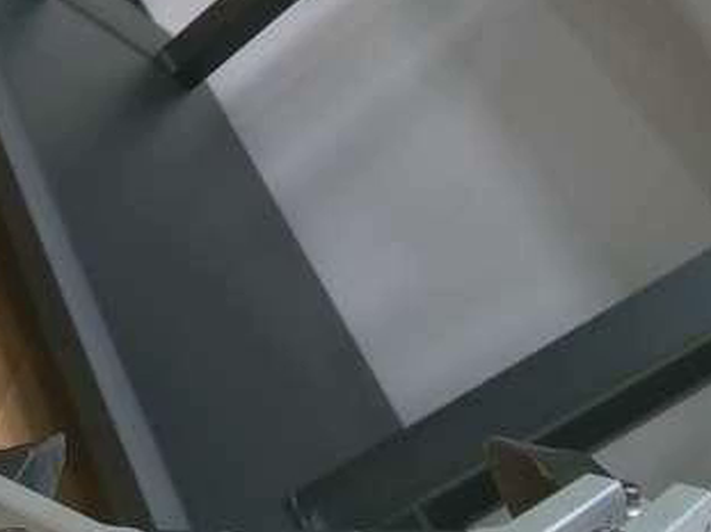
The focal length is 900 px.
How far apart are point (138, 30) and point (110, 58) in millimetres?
132

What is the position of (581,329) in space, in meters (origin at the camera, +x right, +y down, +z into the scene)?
(0.127, 0.036, 0.533)

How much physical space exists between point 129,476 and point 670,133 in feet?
1.983

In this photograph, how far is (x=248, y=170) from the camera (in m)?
0.945

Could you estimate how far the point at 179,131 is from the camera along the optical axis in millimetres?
828

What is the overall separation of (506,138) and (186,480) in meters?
0.544

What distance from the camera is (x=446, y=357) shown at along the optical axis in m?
0.889

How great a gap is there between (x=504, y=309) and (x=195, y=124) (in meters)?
0.349

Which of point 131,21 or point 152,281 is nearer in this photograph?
point 152,281

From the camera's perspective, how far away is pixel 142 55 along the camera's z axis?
87.6 centimetres

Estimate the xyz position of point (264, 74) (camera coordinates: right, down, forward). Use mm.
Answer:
(-107, -221, 1026)

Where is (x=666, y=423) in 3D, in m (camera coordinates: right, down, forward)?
(0.260, 0.134, 0.804)

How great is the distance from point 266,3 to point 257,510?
560mm

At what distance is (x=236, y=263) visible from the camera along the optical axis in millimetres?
748

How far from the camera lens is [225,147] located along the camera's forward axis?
3.026 feet

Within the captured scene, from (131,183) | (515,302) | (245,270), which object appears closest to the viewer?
(131,183)

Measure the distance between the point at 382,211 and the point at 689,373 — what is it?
37.1 centimetres

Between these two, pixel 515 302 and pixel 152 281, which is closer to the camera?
pixel 152 281

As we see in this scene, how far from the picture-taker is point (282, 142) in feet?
3.283

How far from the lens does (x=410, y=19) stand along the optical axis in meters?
0.971

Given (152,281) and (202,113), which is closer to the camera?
(152,281)

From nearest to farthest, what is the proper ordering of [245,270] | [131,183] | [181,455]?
1. [181,455]
2. [131,183]
3. [245,270]

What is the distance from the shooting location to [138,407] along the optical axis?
487 millimetres
